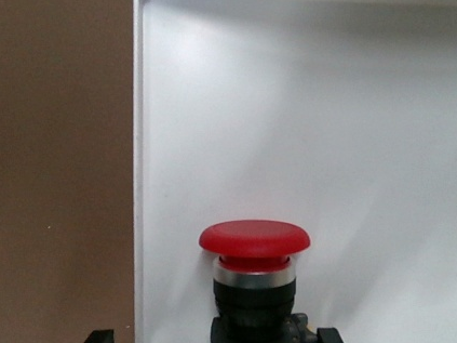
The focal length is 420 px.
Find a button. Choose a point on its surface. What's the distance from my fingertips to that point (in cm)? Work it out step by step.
Where the fingertips would meet: at (214, 342), depth ≈ 16.4 cm
Button: at (255, 240), depth ≈ 14.3 cm
Forward = object depth − fingertip depth = 14.3 − 16.4 = -2.1 cm
Right of the fingertips ≈ 1.5 cm
Down from the fingertips ≈ -4.3 cm
Straight-line distance = √(forward² + right² + down²) = √((-2.1)² + 1.5² + (-4.3)²) = 5.0 cm
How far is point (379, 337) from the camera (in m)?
0.178
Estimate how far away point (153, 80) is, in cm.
16.2
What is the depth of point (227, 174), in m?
0.167
